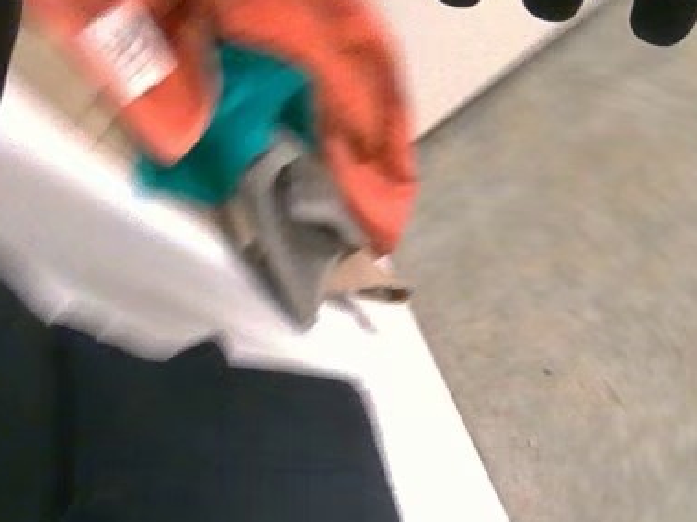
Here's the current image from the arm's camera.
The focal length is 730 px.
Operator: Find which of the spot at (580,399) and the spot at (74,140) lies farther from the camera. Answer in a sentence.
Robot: For the spot at (580,399) versus the spot at (74,140), the deeper object is the spot at (580,399).
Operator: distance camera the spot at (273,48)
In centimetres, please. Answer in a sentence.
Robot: Relative to the camera, the spot at (273,48) sits at a depth of 50.5 centimeters.
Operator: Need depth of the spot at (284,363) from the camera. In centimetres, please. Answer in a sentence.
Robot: Seen from the camera, the spot at (284,363) lies at a depth of 47.7 centimeters.
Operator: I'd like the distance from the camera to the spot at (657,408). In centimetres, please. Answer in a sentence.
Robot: The spot at (657,408) is at a depth of 65.0 centimeters.
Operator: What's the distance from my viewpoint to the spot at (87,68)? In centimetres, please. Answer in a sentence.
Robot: The camera is separated from the spot at (87,68) by 43.8 centimeters.
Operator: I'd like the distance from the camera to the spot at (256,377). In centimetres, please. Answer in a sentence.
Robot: The camera is separated from the spot at (256,377) by 41.1 centimeters.
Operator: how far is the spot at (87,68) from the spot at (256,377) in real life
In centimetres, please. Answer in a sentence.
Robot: The vector from the spot at (256,377) to the spot at (87,68) has a length of 21.4 centimeters.
